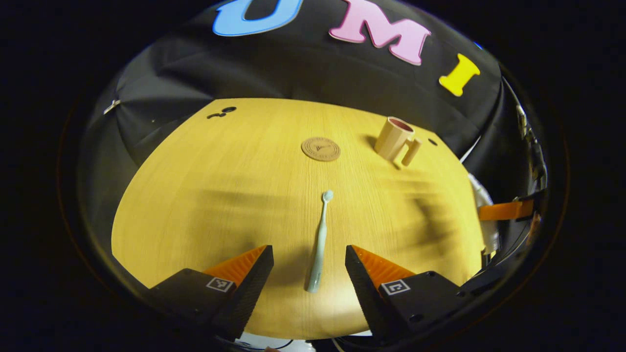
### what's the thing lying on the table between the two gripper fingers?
a pale green toothbrush

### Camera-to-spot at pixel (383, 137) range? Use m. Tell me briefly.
The spot at pixel (383, 137) sits 0.352 m from the camera.

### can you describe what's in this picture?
a fisheye view of a gripper over a yellowish wooden table with a toothbrush, a round coaster and a mug on it, and colorful letters on a black cloth behind.

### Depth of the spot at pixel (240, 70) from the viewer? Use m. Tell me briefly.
The spot at pixel (240, 70) sits 0.372 m from the camera.

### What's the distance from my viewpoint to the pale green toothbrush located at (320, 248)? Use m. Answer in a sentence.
By my estimate, the pale green toothbrush located at (320, 248) is 0.188 m from the camera.

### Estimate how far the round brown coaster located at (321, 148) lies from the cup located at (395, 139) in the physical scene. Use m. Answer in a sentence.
The 3D distance between the cup located at (395, 139) and the round brown coaster located at (321, 148) comes to 0.180 m.

